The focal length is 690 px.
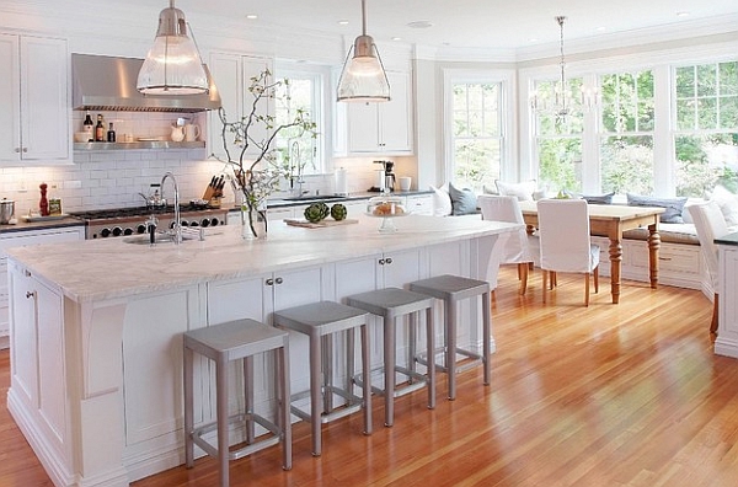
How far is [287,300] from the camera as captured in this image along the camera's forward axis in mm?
3518

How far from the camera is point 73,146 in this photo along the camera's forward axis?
18.5ft

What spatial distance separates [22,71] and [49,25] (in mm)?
436

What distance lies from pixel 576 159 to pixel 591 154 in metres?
0.24

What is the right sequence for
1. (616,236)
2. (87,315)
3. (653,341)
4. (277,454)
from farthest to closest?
(616,236)
(653,341)
(277,454)
(87,315)

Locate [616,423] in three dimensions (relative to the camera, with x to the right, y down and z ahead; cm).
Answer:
(126, 91, 352)

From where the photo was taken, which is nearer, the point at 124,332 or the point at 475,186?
the point at 124,332

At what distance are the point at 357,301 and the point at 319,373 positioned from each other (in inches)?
23.1

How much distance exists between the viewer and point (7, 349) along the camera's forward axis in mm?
5055

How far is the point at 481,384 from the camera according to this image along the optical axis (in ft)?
13.6

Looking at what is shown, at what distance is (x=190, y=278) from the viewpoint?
112 inches

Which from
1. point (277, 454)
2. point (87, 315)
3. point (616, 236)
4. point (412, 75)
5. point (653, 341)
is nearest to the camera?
point (87, 315)

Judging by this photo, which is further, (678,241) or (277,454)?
(678,241)

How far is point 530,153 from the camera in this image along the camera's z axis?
8797 millimetres

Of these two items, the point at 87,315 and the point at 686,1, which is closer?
the point at 87,315

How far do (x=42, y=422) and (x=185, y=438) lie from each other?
2.32 feet

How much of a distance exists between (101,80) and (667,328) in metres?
4.83

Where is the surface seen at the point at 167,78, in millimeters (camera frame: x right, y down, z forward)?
(-898, -739, 3098)

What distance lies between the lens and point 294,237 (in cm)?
398

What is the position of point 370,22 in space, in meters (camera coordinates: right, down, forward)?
(0.02, -2.17, 6.80)

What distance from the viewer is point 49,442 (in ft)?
10.3

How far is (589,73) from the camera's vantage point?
8.06 metres

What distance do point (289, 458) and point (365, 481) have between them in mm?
369
